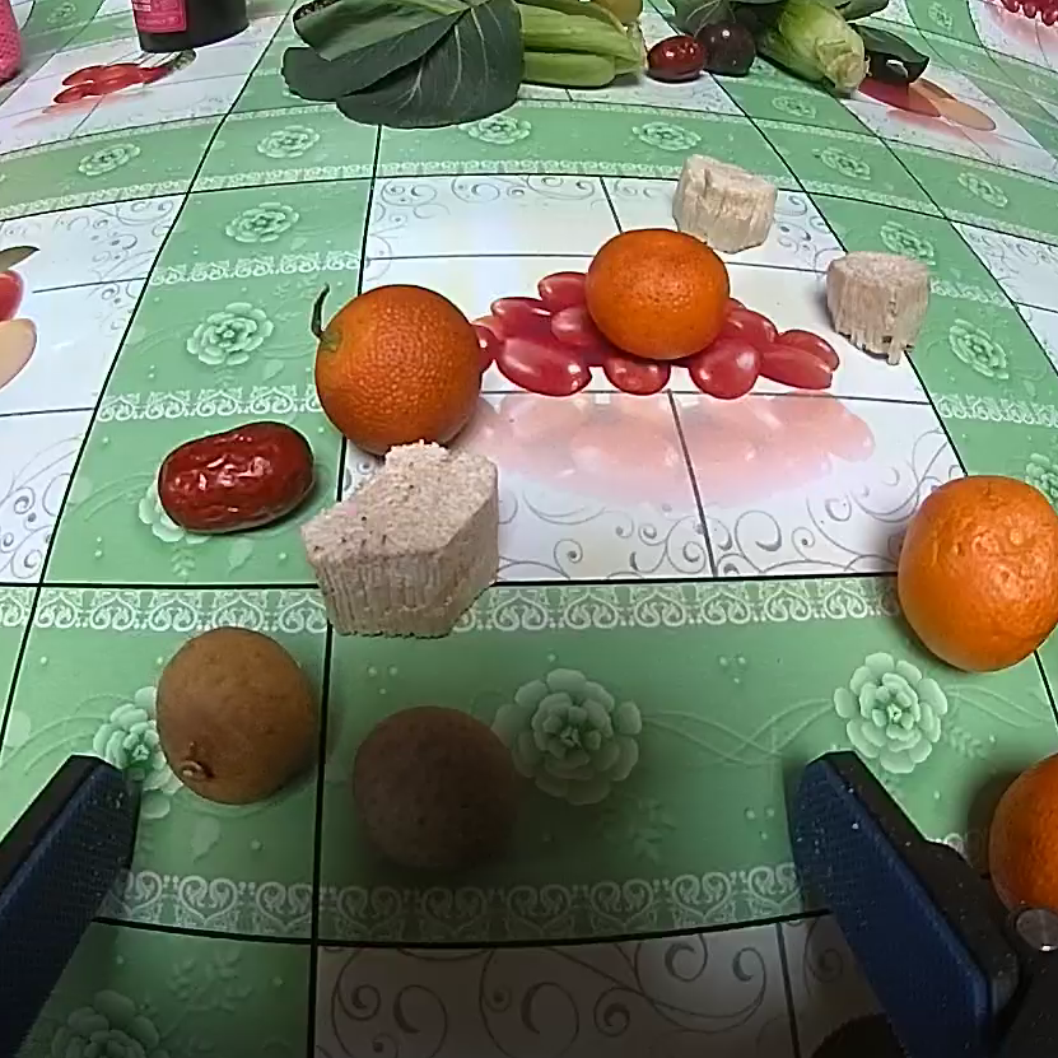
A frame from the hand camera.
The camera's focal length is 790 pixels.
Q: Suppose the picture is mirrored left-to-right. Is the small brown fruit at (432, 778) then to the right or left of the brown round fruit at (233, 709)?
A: Left
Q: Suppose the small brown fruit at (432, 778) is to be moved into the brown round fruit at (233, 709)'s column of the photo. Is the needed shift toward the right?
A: No
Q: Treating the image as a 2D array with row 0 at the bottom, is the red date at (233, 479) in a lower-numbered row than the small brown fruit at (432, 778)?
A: No
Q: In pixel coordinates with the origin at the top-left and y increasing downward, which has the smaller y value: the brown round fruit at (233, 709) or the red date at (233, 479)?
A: The red date
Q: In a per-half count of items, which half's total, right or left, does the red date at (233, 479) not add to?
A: Right
